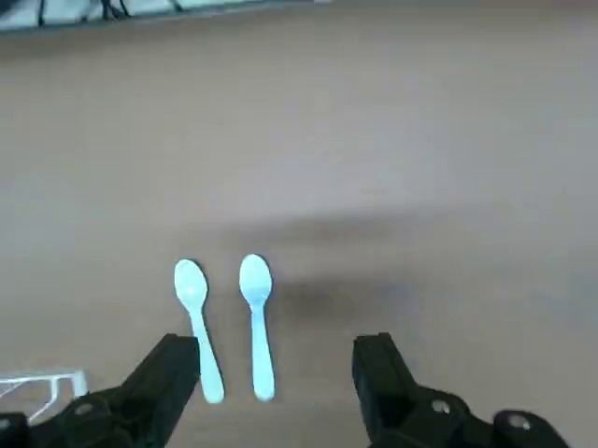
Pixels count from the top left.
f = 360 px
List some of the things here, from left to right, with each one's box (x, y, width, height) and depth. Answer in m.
white plastic basket: [0, 370, 89, 53]; 0.401 m
light blue plastic spoon: [174, 259, 50, 145]; 0.379 m
light blue plastic spoon: [239, 254, 36, 147]; 0.379 m

